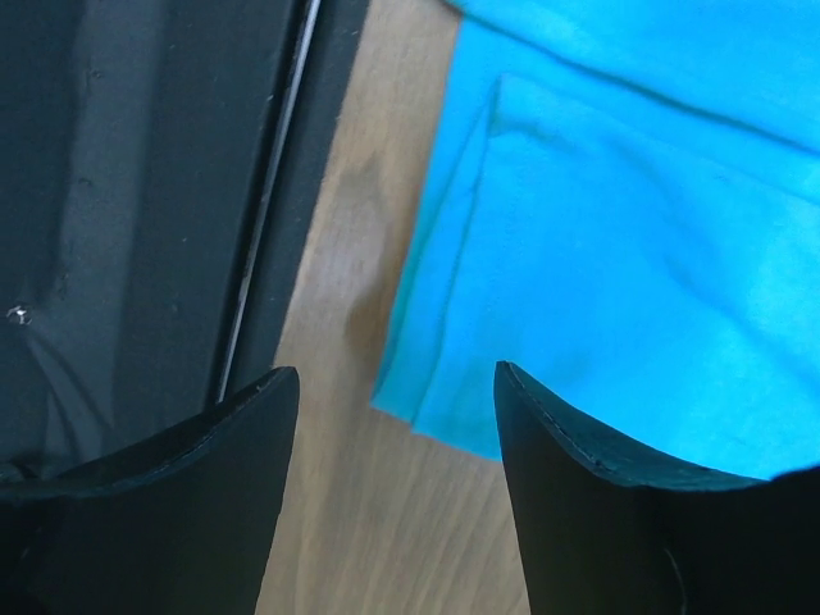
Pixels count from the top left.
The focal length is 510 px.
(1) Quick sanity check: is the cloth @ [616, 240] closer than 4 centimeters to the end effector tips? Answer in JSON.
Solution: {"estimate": false}
